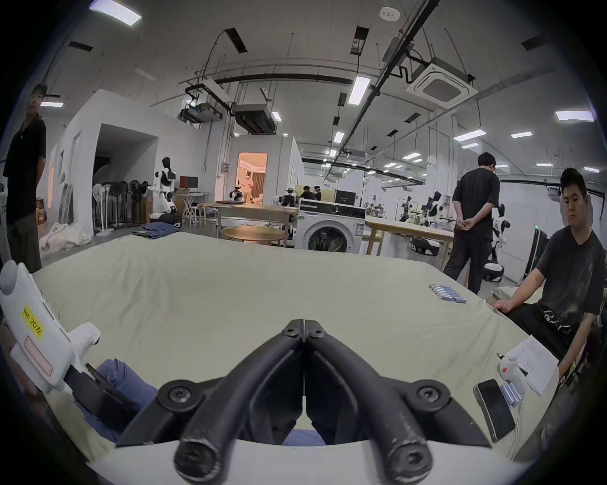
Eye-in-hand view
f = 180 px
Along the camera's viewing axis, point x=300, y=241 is 1.6 metres out.
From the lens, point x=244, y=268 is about 0.7 metres away.
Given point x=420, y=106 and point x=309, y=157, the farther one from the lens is point x=309, y=157.
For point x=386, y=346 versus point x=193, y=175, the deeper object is point x=193, y=175.
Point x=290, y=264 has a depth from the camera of 0.8 metres.
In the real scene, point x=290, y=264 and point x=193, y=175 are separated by 6.1 metres, point to point.
